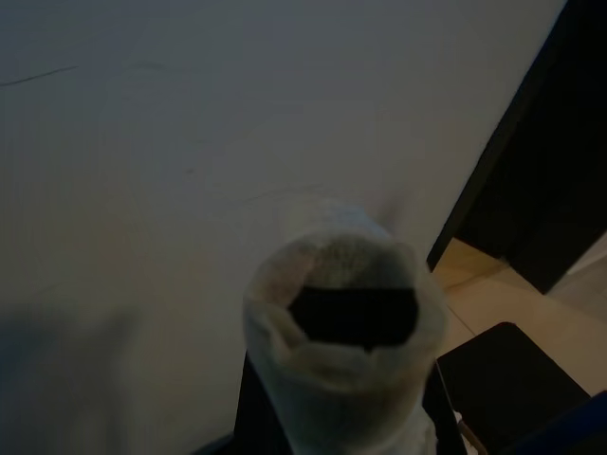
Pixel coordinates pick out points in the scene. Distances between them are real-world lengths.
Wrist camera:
| the spot at 306,24 distance from the spot at 83,43 | 12.9 centimetres |
| far object the spot at 83,43 vs the spot at 149,333 | the spot at 149,333 |
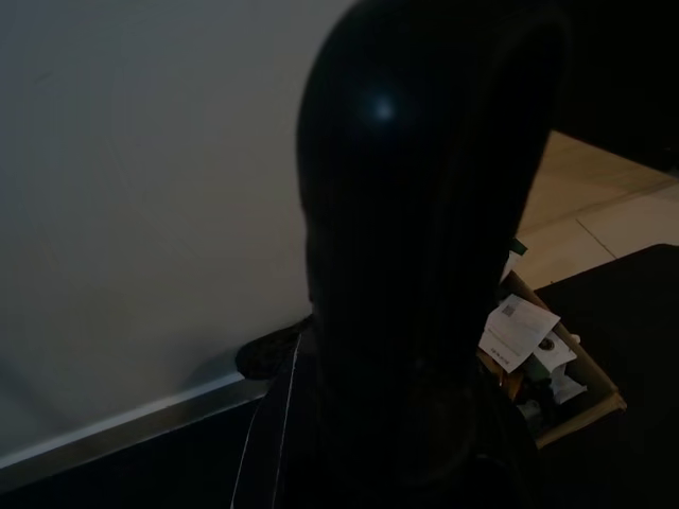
| the spot at 343,150 distance from the spot at 338,179 | 0.4 centimetres |
| far object the spot at 203,91 vs the spot at 338,179 | the spot at 203,91 |
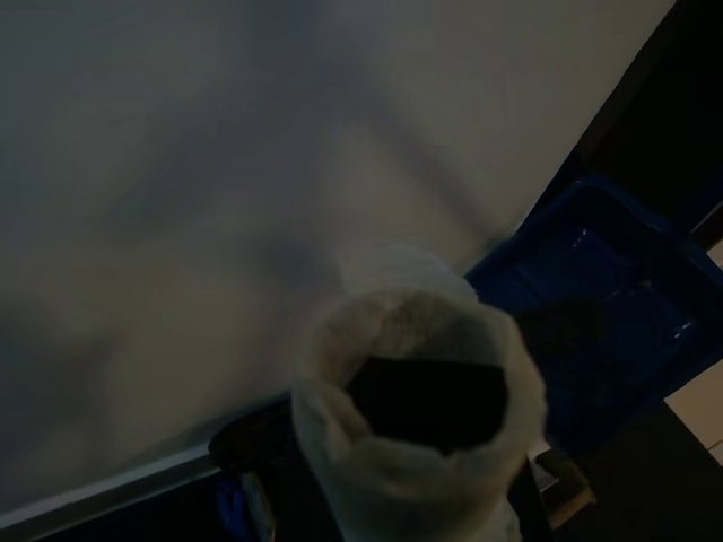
| the spot at 292,130 distance from the spot at 520,66 | 18.2 centimetres |
| far object the spot at 520,66 vs the spot at 261,286 | the spot at 261,286 |
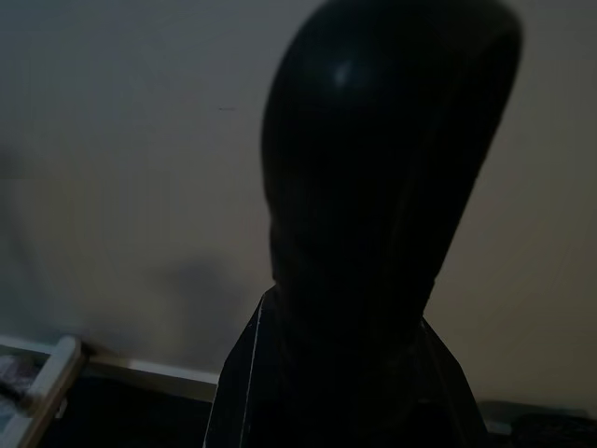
| the spot at 435,369 distance from the spot at 218,284 | 36.9 centimetres |
| far object the spot at 435,369 vs the spot at 214,263 | the spot at 214,263 |
